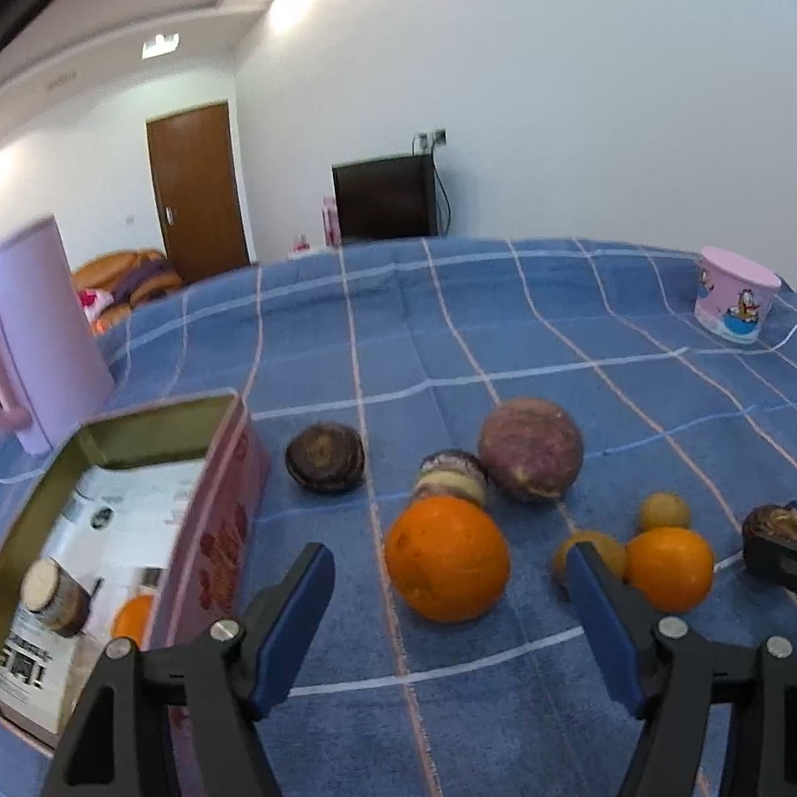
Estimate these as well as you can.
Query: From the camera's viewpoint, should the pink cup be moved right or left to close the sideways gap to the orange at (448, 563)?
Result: left
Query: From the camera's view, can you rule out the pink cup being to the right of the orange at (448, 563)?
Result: no
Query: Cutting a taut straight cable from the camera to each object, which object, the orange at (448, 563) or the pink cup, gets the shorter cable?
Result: the orange
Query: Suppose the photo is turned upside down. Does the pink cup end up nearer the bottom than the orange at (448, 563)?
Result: yes
